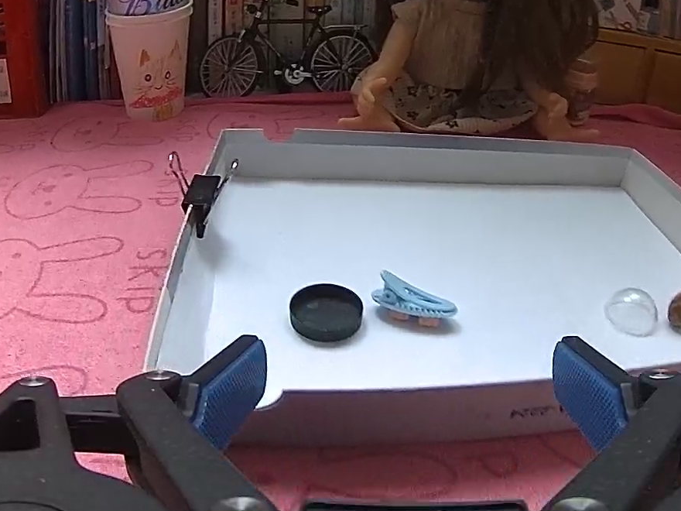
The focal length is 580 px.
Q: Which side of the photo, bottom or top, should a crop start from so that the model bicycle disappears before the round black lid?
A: top
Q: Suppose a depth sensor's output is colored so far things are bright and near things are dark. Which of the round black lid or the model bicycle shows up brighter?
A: the model bicycle
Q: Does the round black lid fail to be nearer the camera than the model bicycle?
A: no
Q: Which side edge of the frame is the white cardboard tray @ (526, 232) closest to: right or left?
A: right
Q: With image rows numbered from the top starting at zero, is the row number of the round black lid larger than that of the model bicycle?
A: yes
